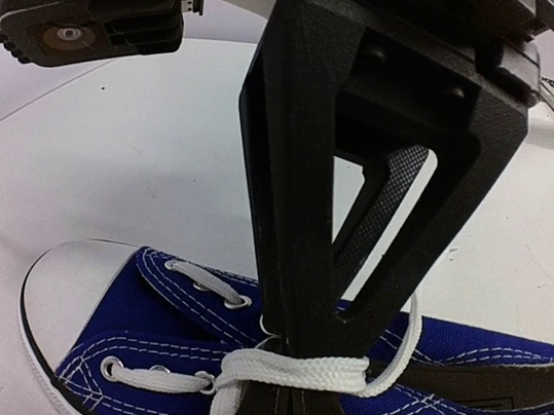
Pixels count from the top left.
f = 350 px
Quick one: lateral offset from the jaws to the shoe located at (130, 327)? Reply in plain English.
Probably 5.8 centimeters left.
